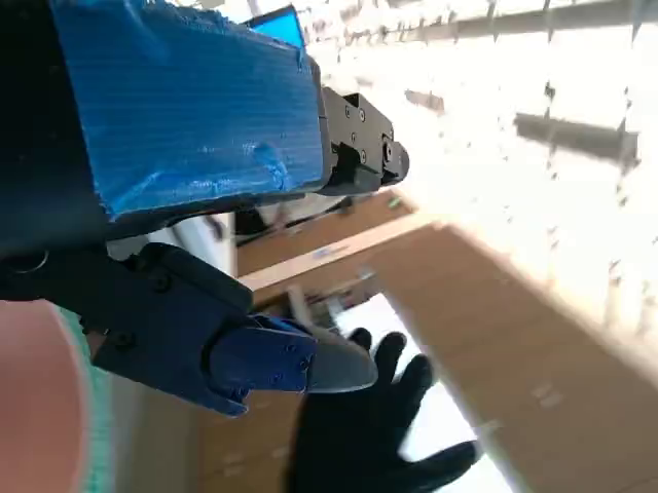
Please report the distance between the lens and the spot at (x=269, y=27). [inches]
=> approx. 42.9 inches
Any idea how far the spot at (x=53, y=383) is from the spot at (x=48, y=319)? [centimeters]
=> approx. 4.8 centimeters
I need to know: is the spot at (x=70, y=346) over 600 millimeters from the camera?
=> no
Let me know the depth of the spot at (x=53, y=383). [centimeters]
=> approx. 29.5 centimeters
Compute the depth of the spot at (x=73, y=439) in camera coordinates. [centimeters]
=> approx. 28.2 centimeters
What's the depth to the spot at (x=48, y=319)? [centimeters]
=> approx. 29.4 centimeters
